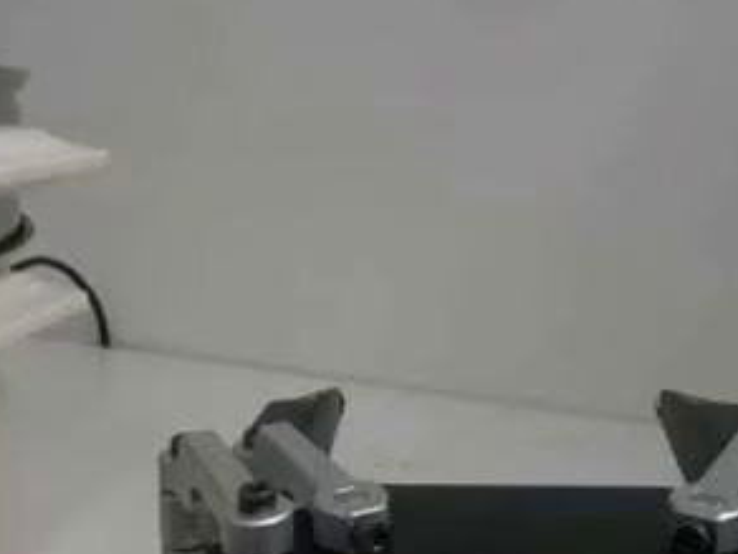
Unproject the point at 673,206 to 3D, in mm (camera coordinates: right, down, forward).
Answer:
(212, -49, 555)

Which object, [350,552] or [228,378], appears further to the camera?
[228,378]

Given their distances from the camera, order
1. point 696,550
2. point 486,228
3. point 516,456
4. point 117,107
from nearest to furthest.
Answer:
point 696,550, point 516,456, point 486,228, point 117,107

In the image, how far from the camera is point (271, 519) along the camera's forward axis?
0.483 ft

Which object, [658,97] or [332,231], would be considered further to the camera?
[332,231]

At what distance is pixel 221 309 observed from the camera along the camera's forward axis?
67.1 centimetres

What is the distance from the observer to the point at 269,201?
0.639 metres

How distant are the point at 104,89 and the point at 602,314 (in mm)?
417

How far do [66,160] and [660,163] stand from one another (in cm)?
39.0

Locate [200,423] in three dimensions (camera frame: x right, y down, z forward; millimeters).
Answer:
(-107, 94, 564)

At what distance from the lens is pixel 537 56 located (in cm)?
55.9

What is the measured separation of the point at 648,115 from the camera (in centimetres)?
54.6

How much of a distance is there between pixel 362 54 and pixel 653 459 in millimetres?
344

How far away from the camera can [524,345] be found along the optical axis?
609 millimetres

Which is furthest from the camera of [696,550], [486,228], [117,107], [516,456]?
[117,107]

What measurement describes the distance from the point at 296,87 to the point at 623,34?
23.9cm

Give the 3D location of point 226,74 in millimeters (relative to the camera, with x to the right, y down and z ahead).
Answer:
(-106, -153, 628)

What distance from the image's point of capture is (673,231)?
0.559m

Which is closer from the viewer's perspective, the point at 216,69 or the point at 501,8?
the point at 501,8

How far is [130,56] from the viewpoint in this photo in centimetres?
64.8

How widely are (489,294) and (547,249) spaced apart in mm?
55

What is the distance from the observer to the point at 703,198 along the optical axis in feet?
1.799

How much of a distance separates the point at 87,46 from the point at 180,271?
18.8 cm
